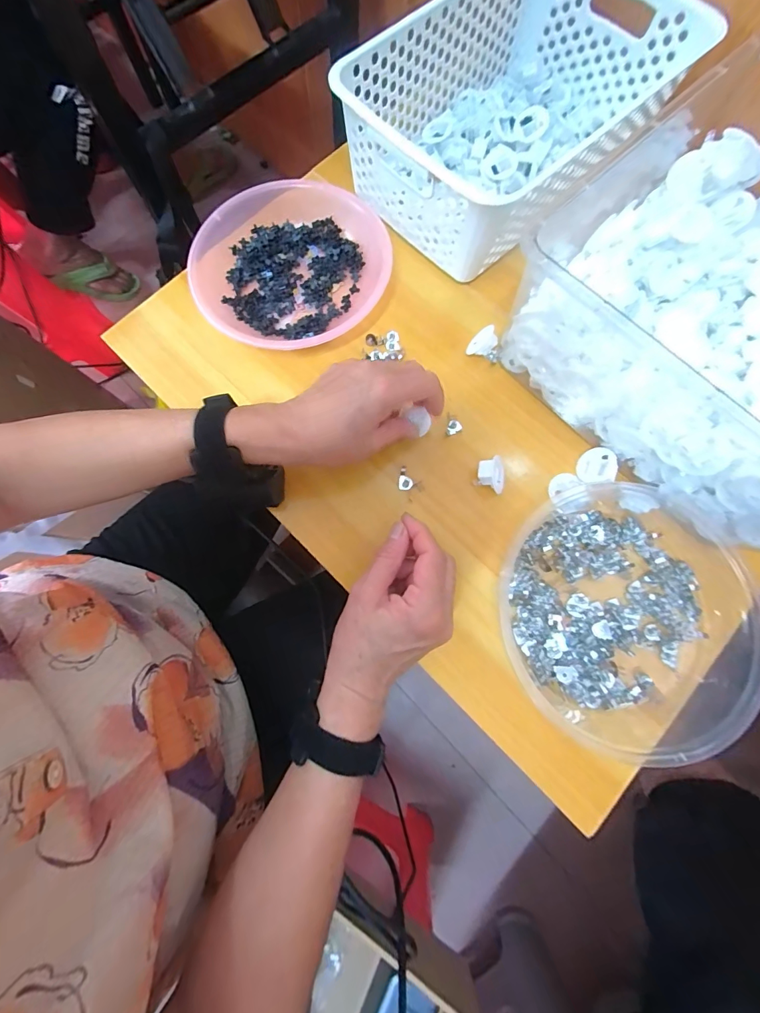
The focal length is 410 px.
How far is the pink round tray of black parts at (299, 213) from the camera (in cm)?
41.0
